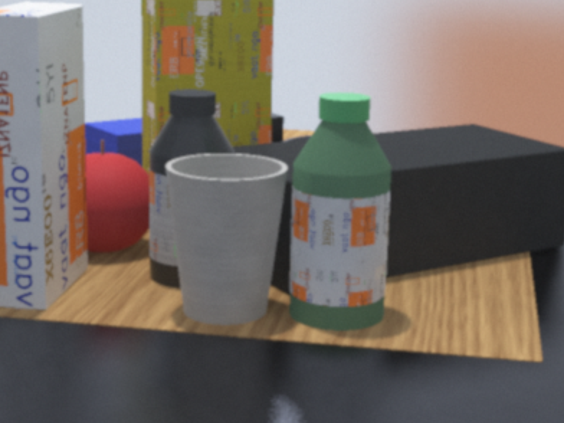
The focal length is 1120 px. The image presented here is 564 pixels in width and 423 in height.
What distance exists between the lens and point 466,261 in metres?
0.788

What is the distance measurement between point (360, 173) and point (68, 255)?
203 millimetres

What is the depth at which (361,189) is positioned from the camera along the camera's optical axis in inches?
25.06

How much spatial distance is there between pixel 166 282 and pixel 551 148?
0.992 feet

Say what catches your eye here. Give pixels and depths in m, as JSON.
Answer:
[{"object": "box", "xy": [30, 151], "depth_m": 0.655}, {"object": "cup", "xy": [225, 233], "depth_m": 0.641}, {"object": "bottle", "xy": [340, 220], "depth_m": 0.639}]

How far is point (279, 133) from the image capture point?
3.478 ft

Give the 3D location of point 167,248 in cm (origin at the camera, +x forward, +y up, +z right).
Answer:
(72.0, -2.3, -7.3)

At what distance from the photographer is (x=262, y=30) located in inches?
33.18

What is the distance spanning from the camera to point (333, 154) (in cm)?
63.7

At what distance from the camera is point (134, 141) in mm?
913

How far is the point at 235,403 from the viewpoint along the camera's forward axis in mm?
559

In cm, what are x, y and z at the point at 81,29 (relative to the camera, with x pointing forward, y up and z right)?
(71.3, 11.5, -12.7)

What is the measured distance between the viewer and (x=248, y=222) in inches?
25.25
